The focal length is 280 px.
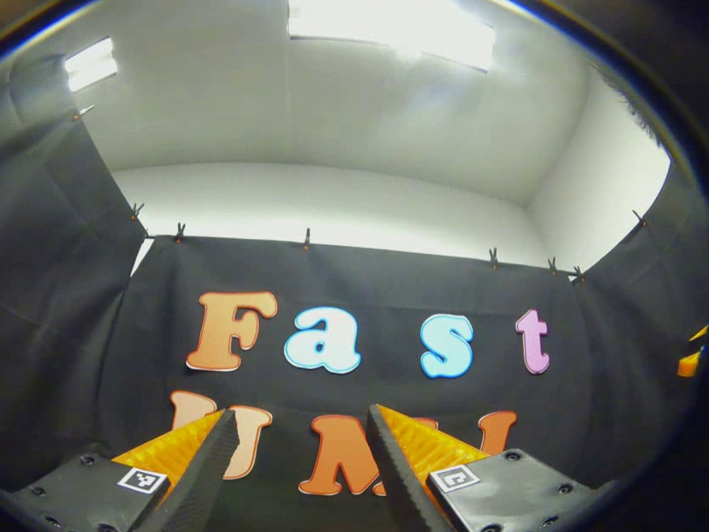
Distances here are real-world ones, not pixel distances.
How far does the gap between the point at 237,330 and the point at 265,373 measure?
0.14 m

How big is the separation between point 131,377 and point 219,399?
245mm

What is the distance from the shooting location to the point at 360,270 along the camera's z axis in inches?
29.36

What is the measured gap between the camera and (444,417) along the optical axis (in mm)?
540

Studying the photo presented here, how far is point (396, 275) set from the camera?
754 millimetres

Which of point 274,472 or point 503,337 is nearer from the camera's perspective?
point 274,472

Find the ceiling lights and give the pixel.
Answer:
[389, 26]

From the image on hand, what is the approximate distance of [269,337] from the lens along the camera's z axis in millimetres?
606

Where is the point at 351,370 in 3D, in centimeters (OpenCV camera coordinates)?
(0.1, 27.3, 59.3)

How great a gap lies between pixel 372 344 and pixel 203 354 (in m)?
0.41

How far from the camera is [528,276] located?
2.823ft

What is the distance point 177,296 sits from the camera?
1.995 ft

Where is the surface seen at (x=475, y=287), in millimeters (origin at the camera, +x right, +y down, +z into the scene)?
(374, 66, 779)

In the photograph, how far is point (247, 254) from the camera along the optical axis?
0.72m

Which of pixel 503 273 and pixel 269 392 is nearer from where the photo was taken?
pixel 269 392

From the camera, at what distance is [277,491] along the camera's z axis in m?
0.39

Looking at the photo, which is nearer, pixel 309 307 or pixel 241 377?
pixel 241 377

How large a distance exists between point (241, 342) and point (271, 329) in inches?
3.24
